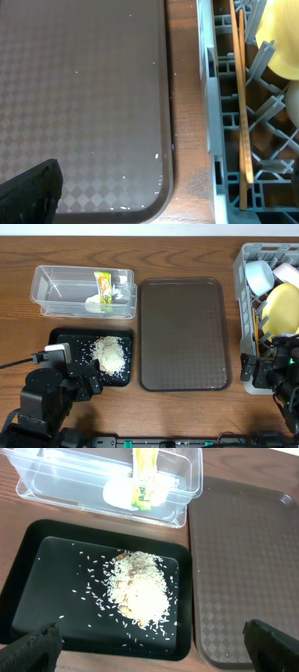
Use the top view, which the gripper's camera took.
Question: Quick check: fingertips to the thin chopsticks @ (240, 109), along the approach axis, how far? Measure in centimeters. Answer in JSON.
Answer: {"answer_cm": 16.3}

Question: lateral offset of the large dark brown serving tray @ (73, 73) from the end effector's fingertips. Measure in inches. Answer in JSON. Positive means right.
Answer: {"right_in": -5.7}

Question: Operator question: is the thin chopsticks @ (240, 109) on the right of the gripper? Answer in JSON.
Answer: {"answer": true}

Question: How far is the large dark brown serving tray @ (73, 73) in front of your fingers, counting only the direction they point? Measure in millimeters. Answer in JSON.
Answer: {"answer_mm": 245}

